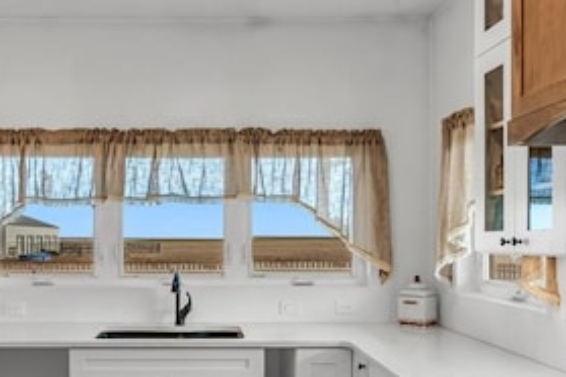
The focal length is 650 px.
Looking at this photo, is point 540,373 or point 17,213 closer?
point 540,373

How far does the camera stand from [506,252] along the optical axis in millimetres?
2239

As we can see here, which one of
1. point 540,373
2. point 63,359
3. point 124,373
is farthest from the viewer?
point 63,359

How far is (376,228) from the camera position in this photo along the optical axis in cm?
381

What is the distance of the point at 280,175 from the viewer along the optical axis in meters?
3.79

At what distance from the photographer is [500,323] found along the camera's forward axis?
2.97 m

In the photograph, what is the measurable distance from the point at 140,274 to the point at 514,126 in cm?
244

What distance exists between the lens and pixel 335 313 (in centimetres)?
384

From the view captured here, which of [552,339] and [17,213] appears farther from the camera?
[17,213]

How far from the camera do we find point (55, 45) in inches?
147

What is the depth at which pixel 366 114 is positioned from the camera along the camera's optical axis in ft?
12.9

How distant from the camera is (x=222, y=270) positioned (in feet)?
12.5

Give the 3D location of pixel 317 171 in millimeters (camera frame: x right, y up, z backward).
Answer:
(183, 89, -3815)

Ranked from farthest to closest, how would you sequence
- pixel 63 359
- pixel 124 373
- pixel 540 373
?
pixel 63 359
pixel 124 373
pixel 540 373

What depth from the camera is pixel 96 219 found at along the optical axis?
3.76m

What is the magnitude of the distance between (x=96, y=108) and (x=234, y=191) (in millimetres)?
937

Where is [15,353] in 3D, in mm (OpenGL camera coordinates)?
(-1541, -952, -3548)

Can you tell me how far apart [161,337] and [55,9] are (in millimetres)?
1886

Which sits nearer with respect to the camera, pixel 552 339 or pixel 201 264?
pixel 552 339

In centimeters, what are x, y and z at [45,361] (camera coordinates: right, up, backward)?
(-137, -100, -357)

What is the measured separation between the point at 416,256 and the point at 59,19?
2.48 m

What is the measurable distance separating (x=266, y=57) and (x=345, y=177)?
83cm

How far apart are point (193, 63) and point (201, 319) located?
149 centimetres
